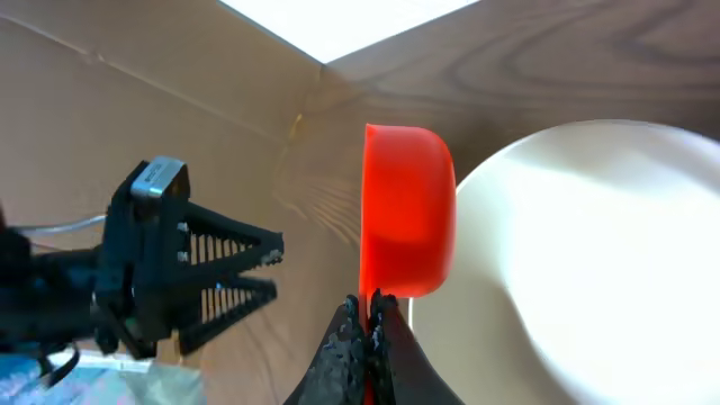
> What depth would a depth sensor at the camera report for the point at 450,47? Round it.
18 in, roughly.
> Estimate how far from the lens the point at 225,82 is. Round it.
31 in from the camera.
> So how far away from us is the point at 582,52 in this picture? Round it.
12 in.
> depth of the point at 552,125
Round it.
That's 12 in.
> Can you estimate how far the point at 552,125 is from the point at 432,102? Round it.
Best guess: 7 in.
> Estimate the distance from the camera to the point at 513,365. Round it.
8 in, roughly.
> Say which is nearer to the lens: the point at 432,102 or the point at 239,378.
Looks like the point at 432,102.
